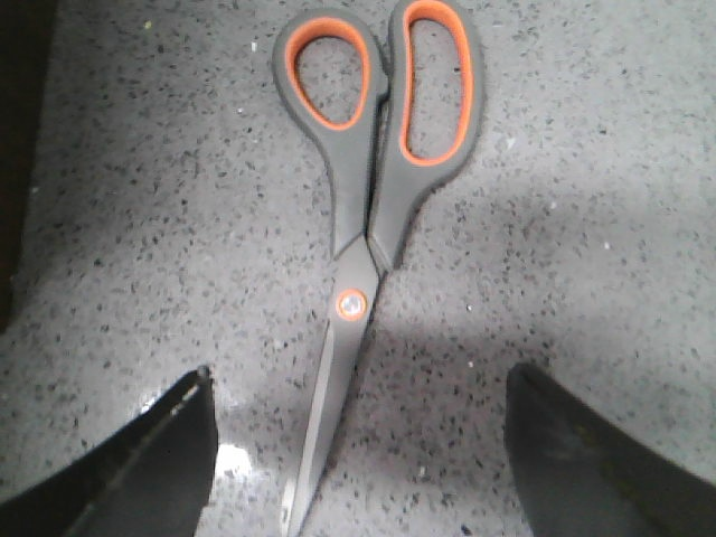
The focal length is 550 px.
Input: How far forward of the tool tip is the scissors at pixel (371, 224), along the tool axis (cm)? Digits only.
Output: 8.8
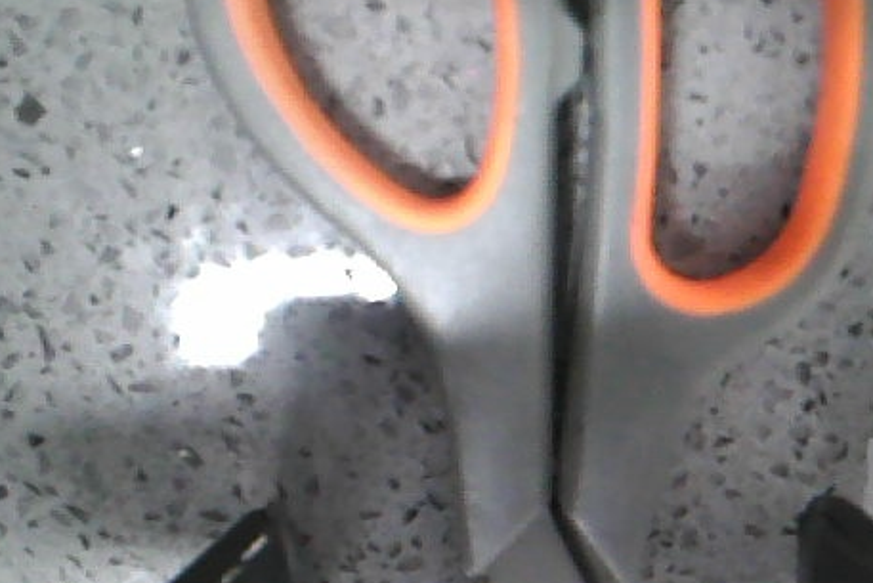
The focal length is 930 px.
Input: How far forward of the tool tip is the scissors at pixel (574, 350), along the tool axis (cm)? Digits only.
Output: 0.8
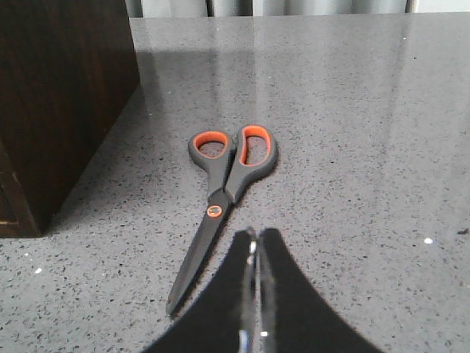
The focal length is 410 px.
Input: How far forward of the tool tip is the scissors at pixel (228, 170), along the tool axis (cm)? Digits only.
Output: 21.0
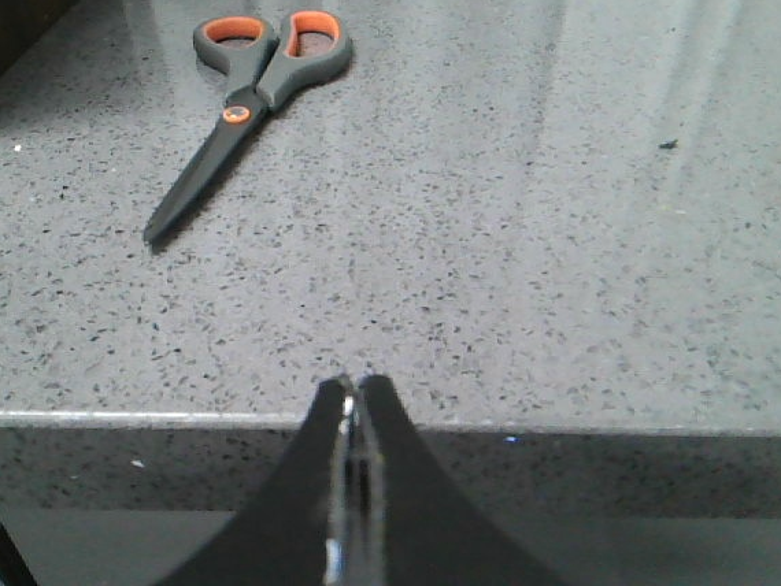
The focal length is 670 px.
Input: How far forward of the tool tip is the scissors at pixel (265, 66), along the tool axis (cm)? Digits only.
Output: 22.3
